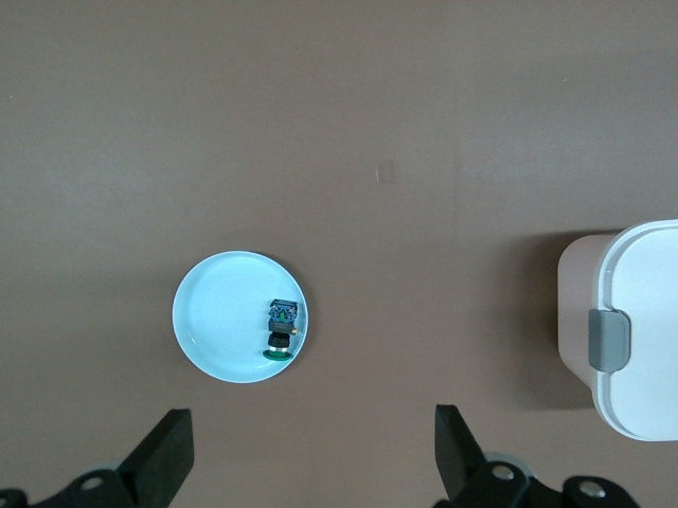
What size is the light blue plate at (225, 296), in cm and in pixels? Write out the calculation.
True size ≈ 18.3 cm
Edge pixels: (192, 269), (287, 364)
Apparent size = √((287 − 192)² + (364 − 269)²) = 134 px
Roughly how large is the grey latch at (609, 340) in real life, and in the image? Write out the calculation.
True size ≈ 6.3 cm
Edge pixels: (609, 311), (609, 372)
Apparent size = 372 − 311 = 61 px
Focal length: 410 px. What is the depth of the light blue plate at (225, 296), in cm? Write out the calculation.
Distance from the camera = focal length × true size ÷ apparent size = 410 × 18.3 ÷ 134 = 56.0 cm
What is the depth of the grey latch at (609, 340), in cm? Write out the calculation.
Distance from the camera = focal length × true size ÷ apparent size = 410 × 6.3 ÷ 61 = 42.3 cm
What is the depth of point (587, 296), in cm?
44.5
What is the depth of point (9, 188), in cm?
55.7
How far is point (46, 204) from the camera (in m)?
0.559
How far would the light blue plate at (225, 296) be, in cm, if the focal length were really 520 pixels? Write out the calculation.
Distance from the camera = focal length × true size ÷ apparent size = 520 × 18.3 ÷ 134 = 71.0 cm
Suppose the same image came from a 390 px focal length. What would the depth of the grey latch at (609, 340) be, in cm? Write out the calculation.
Distance from the camera = focal length × true size ÷ apparent size = 390 × 6.3 ÷ 61 = 40.3 cm
